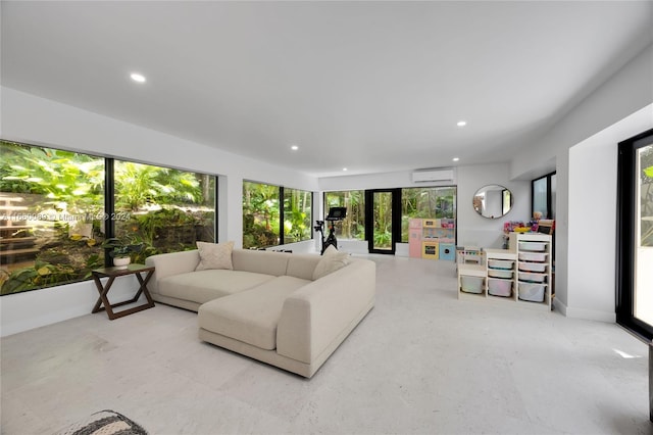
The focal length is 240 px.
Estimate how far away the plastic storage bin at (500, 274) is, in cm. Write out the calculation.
Opposite edges: (488, 272), (513, 274)
Actual span ≈ 34.3 cm
Span in pixels = √((513 - 488)² + (274 - 272)²) = 25 px
Depth = focal length · actual span / span in pixels = 240 · 34.3 / 25 = 329.3 cm
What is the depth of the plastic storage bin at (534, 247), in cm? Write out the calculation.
Opposite edges: (518, 245), (546, 247)
Actual span ≈ 35.7 cm
Span in pixels = √((546 - 518)² + (247 - 245)²) = 28 px
Depth = focal length · actual span / span in pixels = 240 · 35.7 / 28 = 306.0 cm
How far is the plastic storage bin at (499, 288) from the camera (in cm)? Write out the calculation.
Opposite edges: (487, 287), (512, 287)
Actual span ≈ 33.3 cm
Span in pixels = 512 - 487 = 25 px
Depth = focal length · actual span / span in pixels = 240 · 33.3 / 25 = 319.7 cm
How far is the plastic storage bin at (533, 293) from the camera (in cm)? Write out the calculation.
Opposite edges: (518, 292), (545, 292)
Actual span ≈ 34.1 cm
Span in pixels = 545 - 518 = 27 px
Depth = focal length · actual span / span in pixels = 240 · 34.1 / 27 = 303.1 cm
